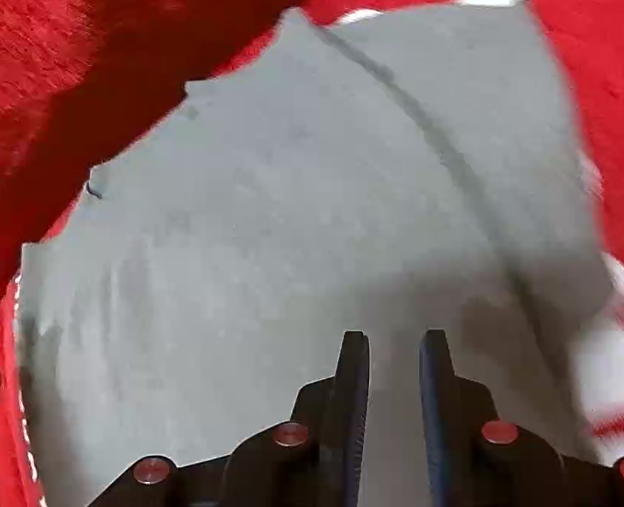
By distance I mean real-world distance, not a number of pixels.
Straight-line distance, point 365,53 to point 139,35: 13.1 cm.
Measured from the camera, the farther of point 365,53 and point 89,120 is point 89,120.
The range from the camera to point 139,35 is 22.8 cm.
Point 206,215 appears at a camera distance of 24.8 cm.
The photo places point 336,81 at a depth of 21.6 cm.
